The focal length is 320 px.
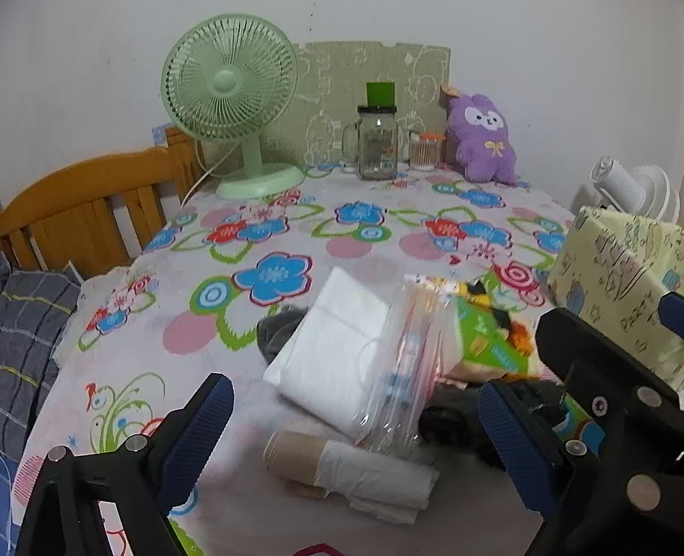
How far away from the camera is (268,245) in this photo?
0.387m

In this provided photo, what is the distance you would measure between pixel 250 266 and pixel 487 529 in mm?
327

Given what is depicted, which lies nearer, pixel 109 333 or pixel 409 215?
pixel 109 333

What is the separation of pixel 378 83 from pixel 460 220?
0.938 ft

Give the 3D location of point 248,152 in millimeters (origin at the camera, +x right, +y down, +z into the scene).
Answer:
(-174, -234, 546)

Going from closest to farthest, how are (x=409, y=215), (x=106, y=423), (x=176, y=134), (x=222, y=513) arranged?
(x=222, y=513) < (x=106, y=423) < (x=409, y=215) < (x=176, y=134)

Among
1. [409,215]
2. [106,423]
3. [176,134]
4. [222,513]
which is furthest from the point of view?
[176,134]

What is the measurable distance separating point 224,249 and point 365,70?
1.597ft

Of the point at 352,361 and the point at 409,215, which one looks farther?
the point at 409,215

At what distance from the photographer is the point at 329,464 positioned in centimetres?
14.9

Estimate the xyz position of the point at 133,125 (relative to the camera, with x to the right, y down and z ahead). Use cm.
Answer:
(-49.6, -36.3, 57.6)

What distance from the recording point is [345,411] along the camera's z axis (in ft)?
0.539

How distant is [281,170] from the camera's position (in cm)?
59.4

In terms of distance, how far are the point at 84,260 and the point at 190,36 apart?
726mm

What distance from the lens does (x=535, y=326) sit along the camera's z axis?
24.5 cm

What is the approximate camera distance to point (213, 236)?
42.1 cm

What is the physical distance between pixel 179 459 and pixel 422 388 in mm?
136

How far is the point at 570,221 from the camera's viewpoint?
43.0 cm

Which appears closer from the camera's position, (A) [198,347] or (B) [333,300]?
(B) [333,300]

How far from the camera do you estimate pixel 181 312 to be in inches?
11.28

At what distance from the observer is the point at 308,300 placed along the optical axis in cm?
29.2

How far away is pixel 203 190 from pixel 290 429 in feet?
1.847

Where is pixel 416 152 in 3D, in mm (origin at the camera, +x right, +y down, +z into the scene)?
(152, -261, 614)
